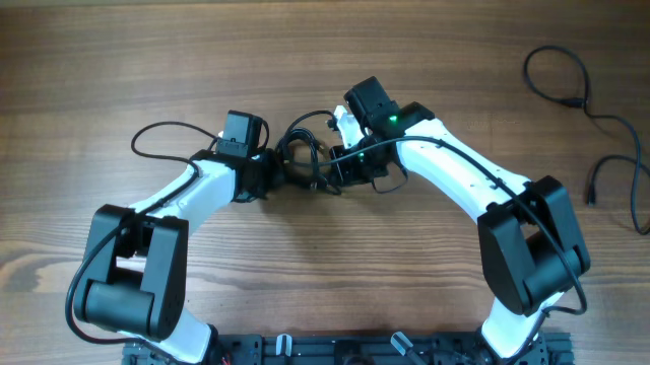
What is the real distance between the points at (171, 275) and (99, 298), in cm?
7.5
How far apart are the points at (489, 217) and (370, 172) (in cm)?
32.3
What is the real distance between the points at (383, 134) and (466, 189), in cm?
16.4
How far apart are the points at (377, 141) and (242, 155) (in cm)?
21.8
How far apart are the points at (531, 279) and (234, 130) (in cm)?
46.6
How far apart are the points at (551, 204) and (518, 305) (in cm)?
11.0
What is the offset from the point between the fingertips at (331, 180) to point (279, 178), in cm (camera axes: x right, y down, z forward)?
-9.3, -0.3, -4.0
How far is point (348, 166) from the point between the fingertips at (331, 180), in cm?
10.3
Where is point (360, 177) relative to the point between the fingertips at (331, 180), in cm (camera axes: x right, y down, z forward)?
4.6, -0.5, -9.3
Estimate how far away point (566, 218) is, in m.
0.47
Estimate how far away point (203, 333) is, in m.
0.67
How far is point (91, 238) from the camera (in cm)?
46.1
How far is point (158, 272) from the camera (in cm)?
45.3
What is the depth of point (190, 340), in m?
0.63
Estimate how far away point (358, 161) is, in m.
0.75
